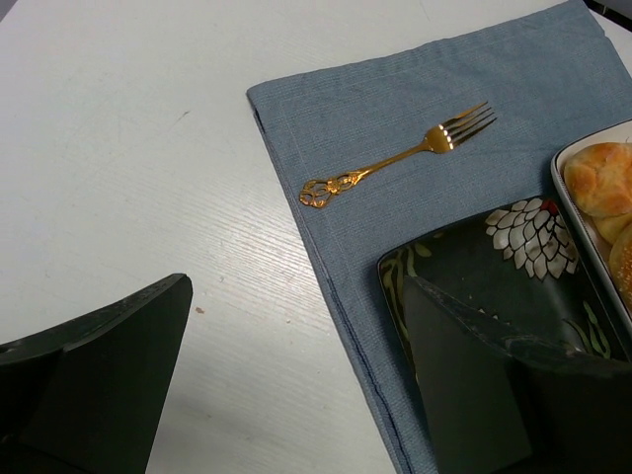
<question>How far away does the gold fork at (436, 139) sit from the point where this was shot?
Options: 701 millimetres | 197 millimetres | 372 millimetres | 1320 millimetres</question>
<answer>372 millimetres</answer>
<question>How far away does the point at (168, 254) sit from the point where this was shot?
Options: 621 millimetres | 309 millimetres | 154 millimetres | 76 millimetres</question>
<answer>309 millimetres</answer>
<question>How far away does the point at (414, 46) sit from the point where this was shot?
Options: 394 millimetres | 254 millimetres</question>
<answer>394 millimetres</answer>
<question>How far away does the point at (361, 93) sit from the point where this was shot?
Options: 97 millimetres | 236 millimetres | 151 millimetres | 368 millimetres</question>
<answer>368 millimetres</answer>
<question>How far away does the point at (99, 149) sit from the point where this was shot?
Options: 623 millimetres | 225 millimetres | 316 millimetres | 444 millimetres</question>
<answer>316 millimetres</answer>
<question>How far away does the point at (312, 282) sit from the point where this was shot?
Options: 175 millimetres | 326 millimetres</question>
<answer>326 millimetres</answer>
